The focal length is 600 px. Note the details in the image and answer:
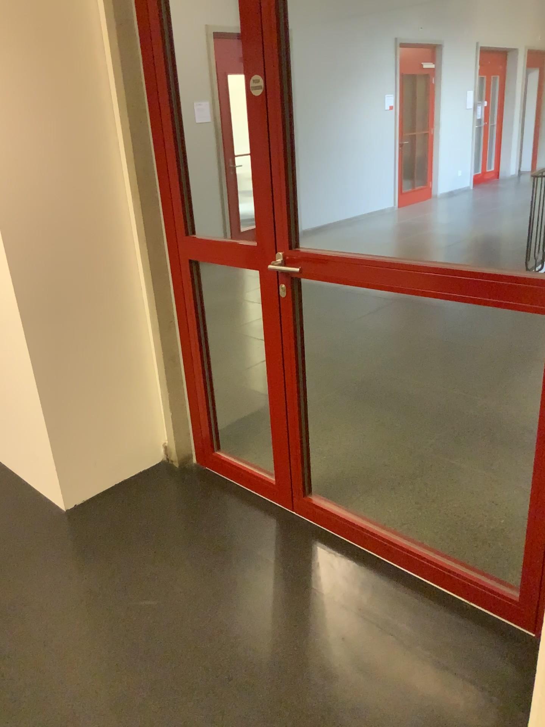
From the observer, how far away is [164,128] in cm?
235

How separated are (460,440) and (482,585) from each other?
1092 millimetres

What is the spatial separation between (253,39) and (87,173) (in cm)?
87

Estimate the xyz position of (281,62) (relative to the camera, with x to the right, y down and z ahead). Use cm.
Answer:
(3, -90, 184)

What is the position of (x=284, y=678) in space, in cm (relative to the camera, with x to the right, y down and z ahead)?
(4, 93, 174)

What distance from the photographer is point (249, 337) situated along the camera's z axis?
323 centimetres

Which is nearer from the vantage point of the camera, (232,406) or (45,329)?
(45,329)

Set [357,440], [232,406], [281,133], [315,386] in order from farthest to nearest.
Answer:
[315,386], [232,406], [357,440], [281,133]

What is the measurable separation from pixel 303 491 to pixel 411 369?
1476 millimetres

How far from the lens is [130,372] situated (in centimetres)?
270

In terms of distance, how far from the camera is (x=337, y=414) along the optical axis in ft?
10.7

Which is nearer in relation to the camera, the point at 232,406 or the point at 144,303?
the point at 144,303

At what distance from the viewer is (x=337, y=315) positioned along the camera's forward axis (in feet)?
15.6

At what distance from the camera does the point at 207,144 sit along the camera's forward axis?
8.92 feet

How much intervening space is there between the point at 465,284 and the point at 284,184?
27.6 inches

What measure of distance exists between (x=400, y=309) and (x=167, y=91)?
9.66ft

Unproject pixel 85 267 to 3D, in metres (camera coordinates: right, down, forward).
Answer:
(-0.75, -0.36, 2.42)

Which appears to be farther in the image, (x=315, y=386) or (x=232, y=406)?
(x=315, y=386)

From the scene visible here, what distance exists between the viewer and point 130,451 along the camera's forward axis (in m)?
2.80

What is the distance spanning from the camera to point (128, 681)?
1.76 metres

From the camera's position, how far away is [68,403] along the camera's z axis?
2.50 metres

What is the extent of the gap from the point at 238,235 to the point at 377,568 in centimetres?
152

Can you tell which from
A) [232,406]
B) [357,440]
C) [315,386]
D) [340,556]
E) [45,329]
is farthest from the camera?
[315,386]
